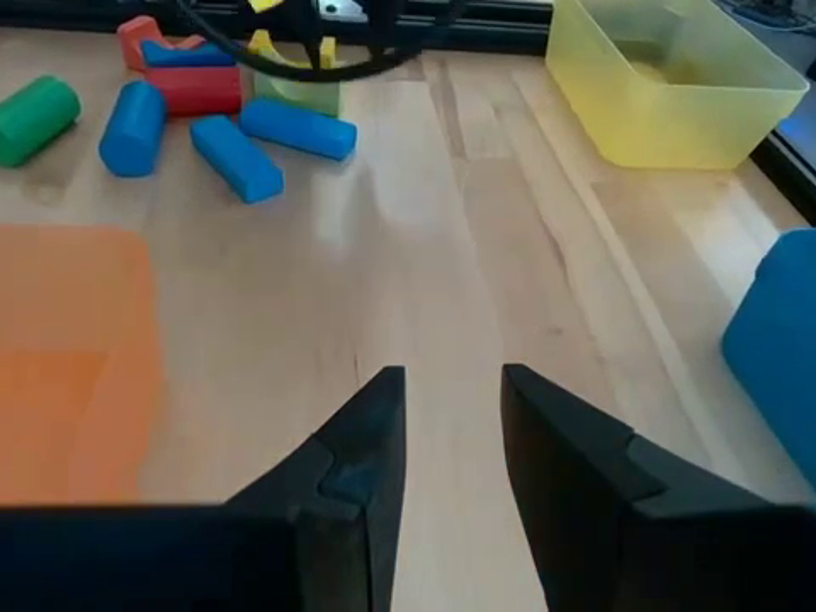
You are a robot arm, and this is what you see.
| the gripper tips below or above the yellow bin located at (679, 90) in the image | Below. |
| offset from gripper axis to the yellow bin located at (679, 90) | 169 mm to the right, then 60 mm up. |
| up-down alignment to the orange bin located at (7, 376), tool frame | 58 mm down. |
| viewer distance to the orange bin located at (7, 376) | 238 mm. |
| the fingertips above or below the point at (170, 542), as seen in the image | Above. |
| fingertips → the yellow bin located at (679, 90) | 329 mm. |
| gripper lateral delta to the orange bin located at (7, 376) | 179 mm to the left. |
